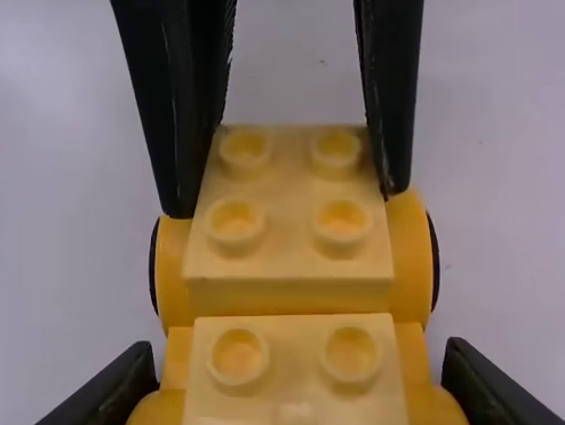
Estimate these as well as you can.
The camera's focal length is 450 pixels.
Q1. How far away from the viewer does the round studs @ (342, 220) sit? Reply in plain English.
A1. I'd estimate 3.0 in.

Q2. Depth estimate for the surface at (454, 215), please. Reply in plain English.
A2. The surface at (454, 215) sits about 5.2 in away.

Q3. Give me the range from the camera to the surface at (81, 53). Reply in plain English.
A3. Looks like 7.4 in.

Q4. Next, the distance between the surface at (557, 198) and the round studs @ (342, 220). Reply in plain English.
A4. Around 3.7 in.

Q5. Give me the depth of the surface at (522, 47). Reply in plain English.
A5. Approximately 7.1 in.

Q6. How far does the camera sit from the surface at (557, 198)? Reply in plain English.
A6. About 5.2 in from the camera.

Q7. So is the surface at (40, 307) further from the camera than 3.3 in, would you say? Reply YES or NO.
A7. YES

